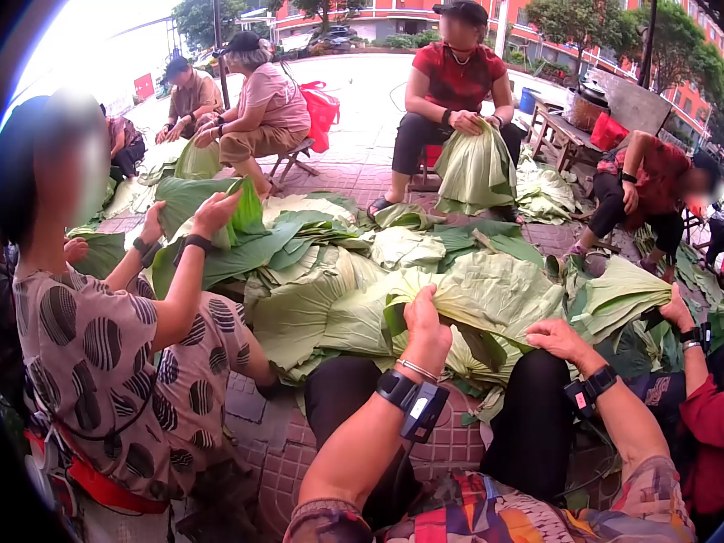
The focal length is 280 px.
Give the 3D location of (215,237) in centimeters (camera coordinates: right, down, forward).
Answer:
(-35.4, -8.0, 59.5)

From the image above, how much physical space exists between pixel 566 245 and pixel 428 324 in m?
1.214

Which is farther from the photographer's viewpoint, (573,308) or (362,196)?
(362,196)

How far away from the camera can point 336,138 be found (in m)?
1.920

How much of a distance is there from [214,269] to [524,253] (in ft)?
3.223

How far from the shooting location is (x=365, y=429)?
0.922ft

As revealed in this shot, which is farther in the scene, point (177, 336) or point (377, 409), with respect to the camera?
point (177, 336)

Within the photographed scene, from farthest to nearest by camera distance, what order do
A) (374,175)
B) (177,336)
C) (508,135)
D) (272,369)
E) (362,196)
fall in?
(374,175), (362,196), (508,135), (272,369), (177,336)

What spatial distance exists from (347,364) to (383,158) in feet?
5.240

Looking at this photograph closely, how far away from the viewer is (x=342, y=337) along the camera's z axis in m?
0.789

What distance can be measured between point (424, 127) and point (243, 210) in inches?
30.18

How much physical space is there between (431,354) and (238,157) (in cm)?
121.5

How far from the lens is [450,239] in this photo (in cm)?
98.0

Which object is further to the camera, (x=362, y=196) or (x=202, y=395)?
(x=362, y=196)

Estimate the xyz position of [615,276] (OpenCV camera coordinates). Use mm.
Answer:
(702, 15, 537)

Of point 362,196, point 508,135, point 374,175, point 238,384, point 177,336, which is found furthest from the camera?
point 374,175

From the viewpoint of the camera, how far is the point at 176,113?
52.73 inches

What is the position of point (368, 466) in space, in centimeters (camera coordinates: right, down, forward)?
(0.0, 22.1, 25.9)

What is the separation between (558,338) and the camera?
1.164ft

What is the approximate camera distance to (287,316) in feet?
2.534

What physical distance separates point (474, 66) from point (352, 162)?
0.968 metres

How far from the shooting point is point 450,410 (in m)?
0.682

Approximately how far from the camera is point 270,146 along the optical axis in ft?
4.000
